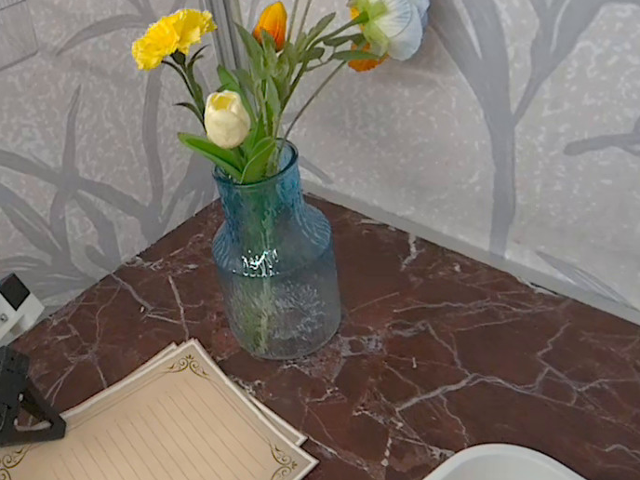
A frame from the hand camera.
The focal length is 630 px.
which farther the surface at (582, 206) vs the surface at (326, 100):
The surface at (326, 100).
the surface at (390, 330) depth (from camera):
690 millimetres.
the surface at (105, 131) observed depth:
805 millimetres.
estimated depth of the surface at (7, 431):
469 millimetres.
closest to lens, the surface at (60, 353) or the surface at (260, 285):
The surface at (260, 285).
